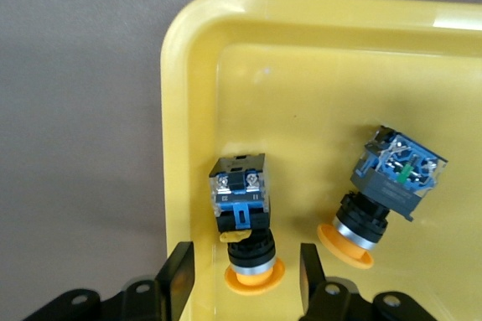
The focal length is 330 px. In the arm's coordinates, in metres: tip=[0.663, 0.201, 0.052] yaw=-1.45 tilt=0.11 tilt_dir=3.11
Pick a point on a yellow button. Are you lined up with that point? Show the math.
Yellow button: at (243, 217)
Where the gripper would land: (251, 236)
Gap right in the picture ≈ -0.005 m
Gap up in the picture ≈ 0.013 m
Picture right, in the arm's axes = (cos(yaw), sin(yaw)) = (cos(-1.45), sin(-1.45)) = (0.121, -0.993)
Picture up, in the arm's axes = (-sin(yaw), cos(yaw)) = (0.993, 0.121)
Move = gap right · picture right + gap up · picture up = -0.005 · (0.121, -0.993) + 0.013 · (0.993, 0.121) = (0.012, 0.007) m
Goal = tip + move = (0.663, 0.201) + (0.012, 0.007) = (0.675, 0.208) m
Distance to move = √(0.012² + 0.007²) = 0.014 m
Lined up (within 0.02 m)? 0.014 < 0.02, so yes
